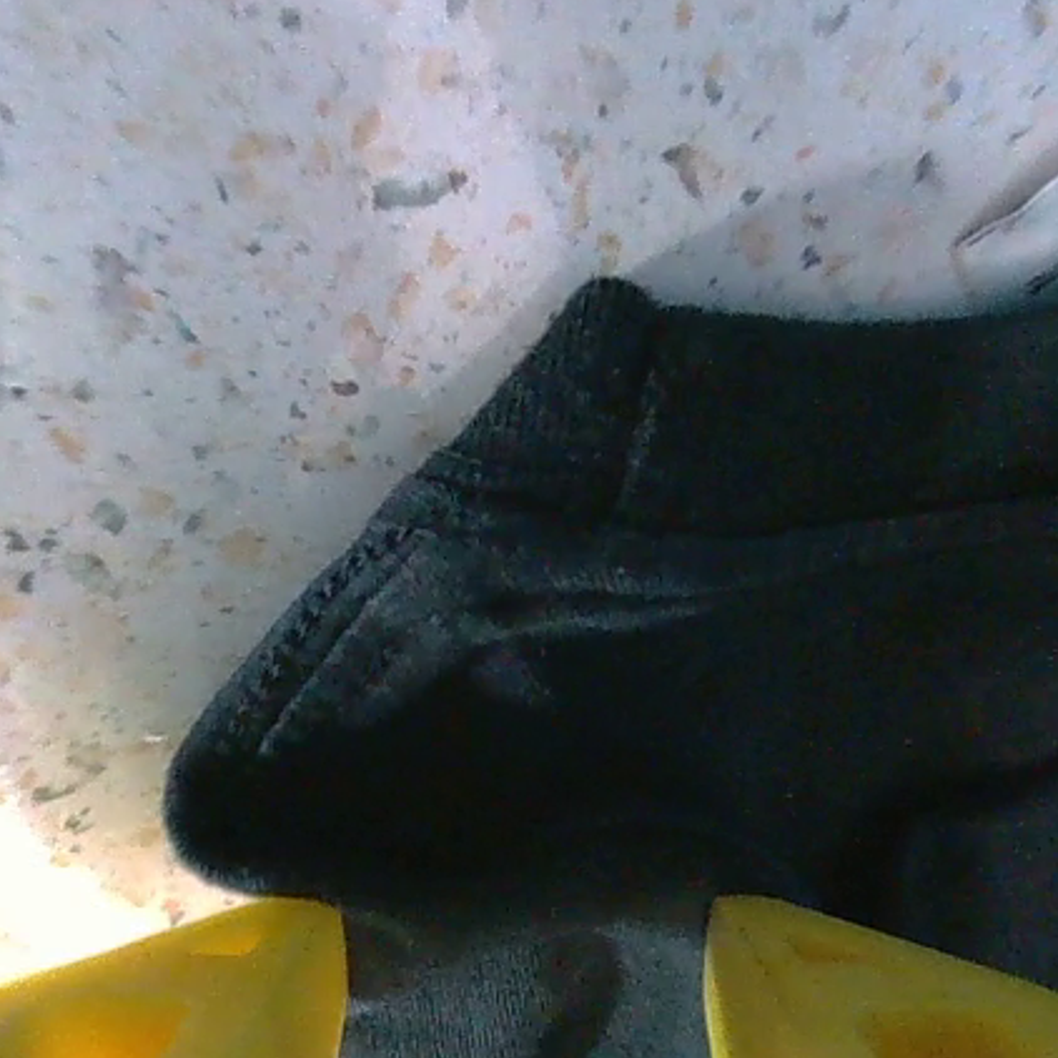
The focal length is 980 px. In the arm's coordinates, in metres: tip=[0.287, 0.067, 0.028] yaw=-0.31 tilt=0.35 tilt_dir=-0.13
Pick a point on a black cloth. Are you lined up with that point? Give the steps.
Black cloth: pixel (903, 630)
Spot straight below the gripper: (499, 891)
Error right in the picture ≈ 0.048 m
Error up in the picture ≈ 0.022 m
Picture right, in the arm's axes = (cos(yaw), sin(yaw)) = (cos(-0.31), sin(-0.31)) = (0.952, -0.305)
Picture up, in the arm's axes = (-sin(yaw), cos(yaw)) = (0.305, 0.952)
Move = error right × picture right + error up × picture up = 0.048 × (0.952, -0.305) + 0.022 × (0.305, 0.952) = (0.052, 0.006) m
Target = tip + move = (0.287, 0.067) + (0.052, 0.006) = (0.339, 0.073) m
Distance to move = √(0.052² + 0.006²) = 0.052 m
Lined up (within 0.02 m)? 0.052 ≥ 0.02, so no
